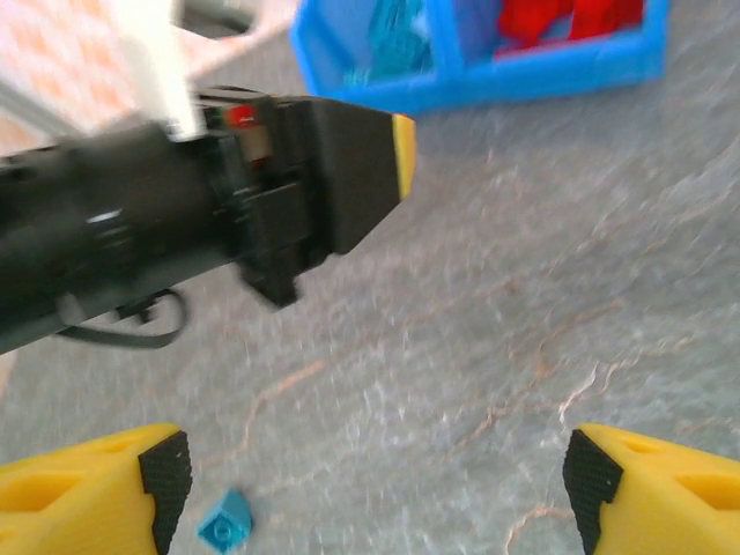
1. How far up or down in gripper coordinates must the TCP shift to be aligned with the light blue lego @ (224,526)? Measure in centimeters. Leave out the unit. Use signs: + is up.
-27.3
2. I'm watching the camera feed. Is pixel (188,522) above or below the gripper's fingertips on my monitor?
below
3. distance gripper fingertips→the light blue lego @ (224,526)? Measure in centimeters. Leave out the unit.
34.4
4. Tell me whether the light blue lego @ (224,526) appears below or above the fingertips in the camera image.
below
